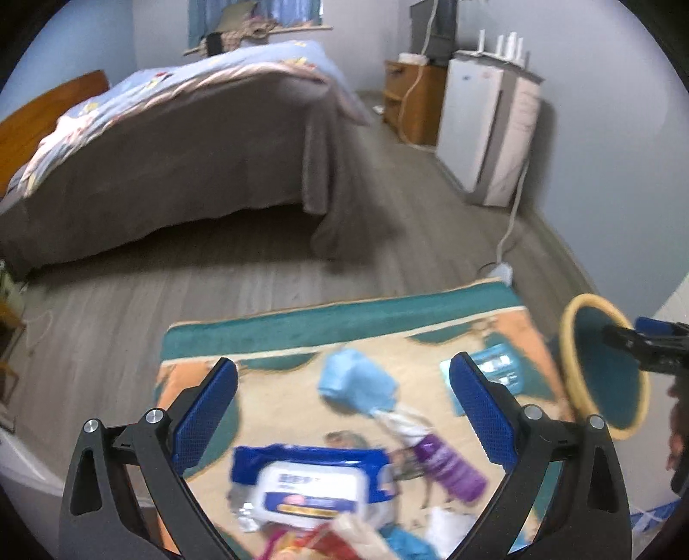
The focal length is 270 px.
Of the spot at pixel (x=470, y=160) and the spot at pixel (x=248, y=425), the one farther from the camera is the spot at pixel (x=470, y=160).
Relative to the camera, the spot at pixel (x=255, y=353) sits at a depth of 29 centimeters.
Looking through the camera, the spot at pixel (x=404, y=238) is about 79 centimeters away.
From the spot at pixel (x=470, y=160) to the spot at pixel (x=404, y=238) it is 44 centimeters.
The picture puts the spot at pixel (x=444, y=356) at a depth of 29 centimeters.
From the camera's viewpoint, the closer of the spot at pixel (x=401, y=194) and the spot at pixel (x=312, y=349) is the spot at pixel (x=312, y=349).
